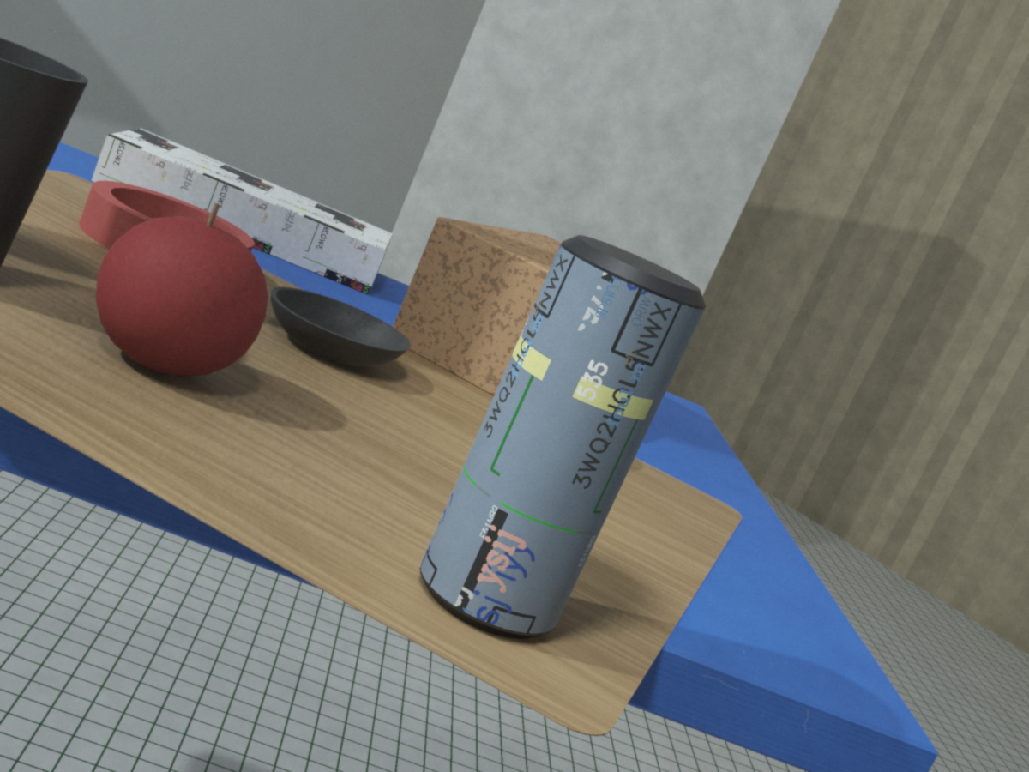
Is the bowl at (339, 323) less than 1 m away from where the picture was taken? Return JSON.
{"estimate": true}
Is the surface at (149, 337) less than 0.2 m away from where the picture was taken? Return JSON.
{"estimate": false}
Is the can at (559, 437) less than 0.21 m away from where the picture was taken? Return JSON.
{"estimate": false}
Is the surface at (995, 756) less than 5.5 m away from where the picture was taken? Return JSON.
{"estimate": true}
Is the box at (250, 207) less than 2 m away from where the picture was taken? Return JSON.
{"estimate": true}
